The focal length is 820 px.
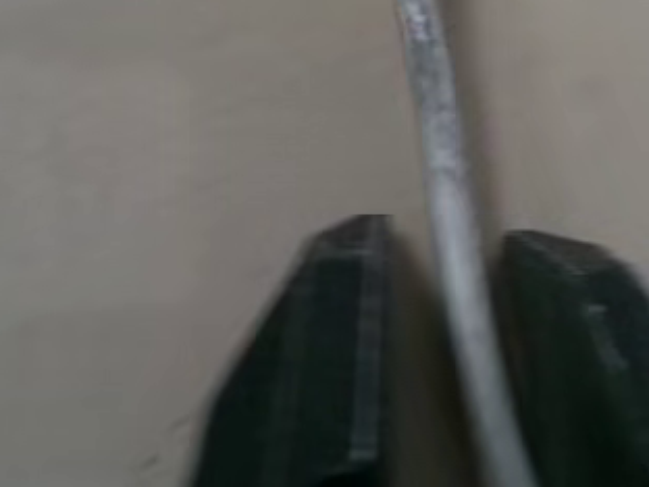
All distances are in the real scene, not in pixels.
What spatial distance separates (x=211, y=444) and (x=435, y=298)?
0.123 ft

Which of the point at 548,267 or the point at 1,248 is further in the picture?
the point at 1,248

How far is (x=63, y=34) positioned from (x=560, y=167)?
0.278 feet

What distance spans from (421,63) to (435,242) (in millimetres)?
23

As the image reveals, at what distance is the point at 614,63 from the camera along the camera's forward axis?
0.443ft

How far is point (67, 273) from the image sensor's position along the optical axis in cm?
11.8

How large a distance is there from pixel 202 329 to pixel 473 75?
59 mm

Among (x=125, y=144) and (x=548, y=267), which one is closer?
(x=548, y=267)

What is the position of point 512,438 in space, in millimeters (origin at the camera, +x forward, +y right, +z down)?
(84, 19, 20)

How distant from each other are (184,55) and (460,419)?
0.253 ft

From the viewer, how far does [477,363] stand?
0.086 m

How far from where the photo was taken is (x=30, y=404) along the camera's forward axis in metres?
0.108

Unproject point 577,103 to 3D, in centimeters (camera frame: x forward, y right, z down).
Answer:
(13.0, 4.1, -2.3)

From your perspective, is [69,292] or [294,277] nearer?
[294,277]

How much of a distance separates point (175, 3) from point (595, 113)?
0.240 ft

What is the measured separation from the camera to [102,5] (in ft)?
0.463

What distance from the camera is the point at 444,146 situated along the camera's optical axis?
0.097 metres

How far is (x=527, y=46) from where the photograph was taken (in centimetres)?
13.5

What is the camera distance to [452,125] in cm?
9.9

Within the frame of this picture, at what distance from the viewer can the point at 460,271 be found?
88 millimetres

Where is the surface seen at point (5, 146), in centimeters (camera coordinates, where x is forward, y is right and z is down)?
(12.8, -4.9, -1.5)
